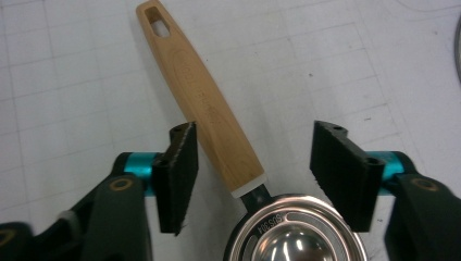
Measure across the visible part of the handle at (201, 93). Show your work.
Physical span ~ 2.2 cm
Edges: (179, 107), (216, 85)
Apparent span = sqrt((216 - 179)**2 + (107 - 85)**2) = 43 px
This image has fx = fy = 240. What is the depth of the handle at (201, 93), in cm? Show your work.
Depth = focal length * physical span / apparent span = 240 * 2.2 / 43 = 12.3 cm
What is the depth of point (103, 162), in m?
0.128
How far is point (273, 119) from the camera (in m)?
0.140
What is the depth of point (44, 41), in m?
0.138
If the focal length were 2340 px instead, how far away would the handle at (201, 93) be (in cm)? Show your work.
Depth = focal length * physical span / apparent span = 2340 * 2.2 / 43 = 119.7 cm
